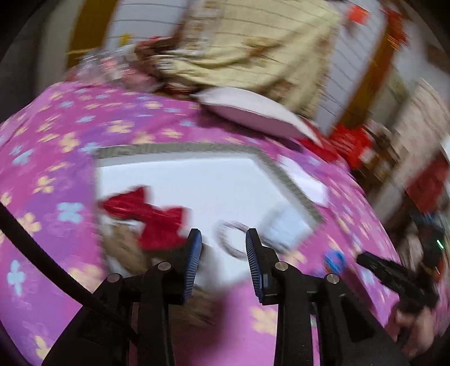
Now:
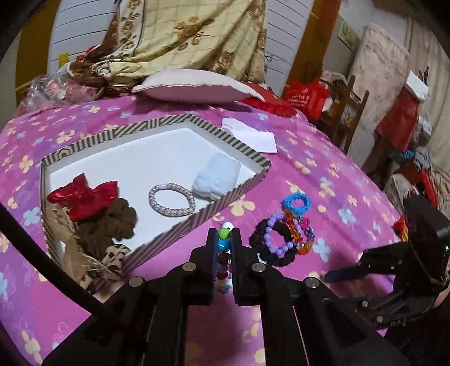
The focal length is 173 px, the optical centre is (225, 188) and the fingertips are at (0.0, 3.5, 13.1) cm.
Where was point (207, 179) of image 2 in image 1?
[279, 231]
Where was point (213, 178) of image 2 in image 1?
[283, 231]
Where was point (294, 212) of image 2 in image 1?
[332, 268]
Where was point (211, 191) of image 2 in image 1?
[280, 242]
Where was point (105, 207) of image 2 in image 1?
[176, 238]
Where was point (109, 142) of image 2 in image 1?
[173, 154]
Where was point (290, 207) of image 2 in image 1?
[330, 263]
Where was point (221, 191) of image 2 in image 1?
[288, 244]
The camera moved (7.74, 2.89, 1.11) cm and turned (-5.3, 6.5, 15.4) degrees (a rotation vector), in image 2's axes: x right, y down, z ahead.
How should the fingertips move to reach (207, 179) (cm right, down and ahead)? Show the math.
In image 1: (279, 231)
Lens distortion: small
Without the rotation = (279, 231) rotated by (5.3, -6.5, -15.4) degrees = (265, 201)
Shift in x = 265 - 207 = 58 px
Pixels from centre = 265 - 225 = 40 px
Depth = (focal length * move right - pixels from centre * move ahead) / shift = (173 * 7.74 - 40 * 1.11) / 58 = (1339.02 - 44.4) / 58 = 1294.62 / 58 = 22.3 cm
Right of the camera = (x - centre x) * depth / focal length = (207 - 225) * 22.3 / 173 = -2.3 cm
Down from the camera = (y - centre y) * depth / focal length = (179 - 188) * 22.3 / 173 = -1.2 cm
From the fingertips = (right, down, depth) - fingertips = (-2.3, -1.2, 22.3) - (0.0, 3.5, 13.1) = (-2.3, -4.7, 9.2) cm
Is that point where the fingertips would close? no
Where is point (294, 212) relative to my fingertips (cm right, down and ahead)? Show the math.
In image 1: (332, 268)
Lens distortion: too large to triangulate
Depth by eye: about 24.1 cm
Right of the camera: about 10.3 cm
Down from the camera: about 3.5 cm
From the fingertips = (right, down, depth) - fingertips = (10.3, 3.5, 24.1) - (0.0, 3.5, 13.1) = (10.3, 0.0, 11.0) cm
Is that point where the fingertips would close? no
